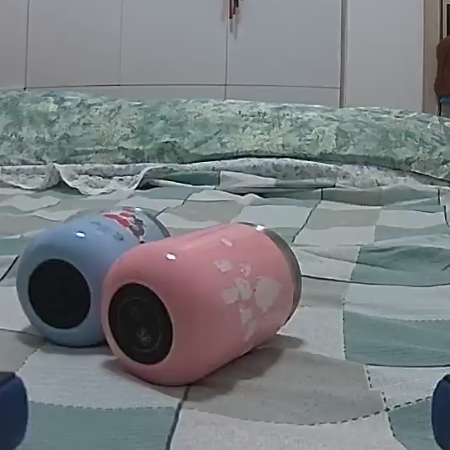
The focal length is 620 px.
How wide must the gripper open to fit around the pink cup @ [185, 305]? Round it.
Roughly 3 inches

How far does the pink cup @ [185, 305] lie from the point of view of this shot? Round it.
Roughly 13 inches

